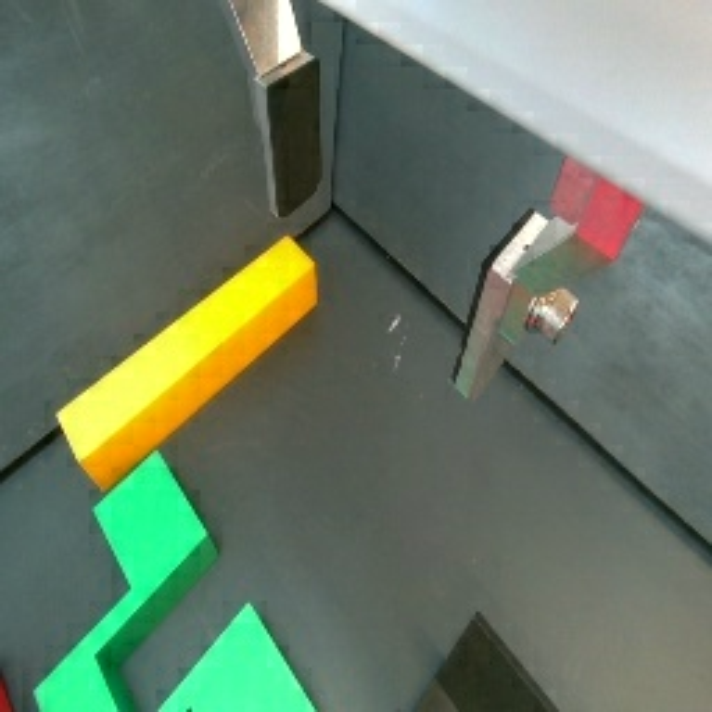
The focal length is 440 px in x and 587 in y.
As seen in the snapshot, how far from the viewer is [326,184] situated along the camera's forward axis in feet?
1.42

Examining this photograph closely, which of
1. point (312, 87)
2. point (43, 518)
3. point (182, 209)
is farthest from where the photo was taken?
point (182, 209)

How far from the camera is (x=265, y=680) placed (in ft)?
0.74

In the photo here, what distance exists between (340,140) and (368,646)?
0.33m

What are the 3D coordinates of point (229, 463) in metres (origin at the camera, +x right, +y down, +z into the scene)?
(-0.086, 0.057, 0.318)

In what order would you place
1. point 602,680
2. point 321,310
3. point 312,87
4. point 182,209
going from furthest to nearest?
point 321,310
point 182,209
point 602,680
point 312,87

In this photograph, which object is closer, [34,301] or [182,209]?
[34,301]

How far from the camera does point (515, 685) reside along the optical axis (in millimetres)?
224

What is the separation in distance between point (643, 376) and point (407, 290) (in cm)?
19.0

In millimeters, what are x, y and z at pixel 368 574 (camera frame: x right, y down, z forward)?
(14, 105, 282)

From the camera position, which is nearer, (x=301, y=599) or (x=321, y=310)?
(x=301, y=599)

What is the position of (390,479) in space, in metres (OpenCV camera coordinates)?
(0.031, 0.065, 0.313)

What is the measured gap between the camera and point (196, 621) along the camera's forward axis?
0.879 ft

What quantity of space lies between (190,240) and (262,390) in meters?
0.11

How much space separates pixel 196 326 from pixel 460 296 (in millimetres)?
218

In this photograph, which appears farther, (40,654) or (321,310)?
(321,310)

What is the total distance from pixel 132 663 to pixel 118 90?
0.878 ft

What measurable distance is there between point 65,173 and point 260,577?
232mm

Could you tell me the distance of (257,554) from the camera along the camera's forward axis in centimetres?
28.7

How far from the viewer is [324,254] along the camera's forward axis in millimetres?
419

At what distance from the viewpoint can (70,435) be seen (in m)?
0.28

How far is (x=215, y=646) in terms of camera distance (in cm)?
23.4

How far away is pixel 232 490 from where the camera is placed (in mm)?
308
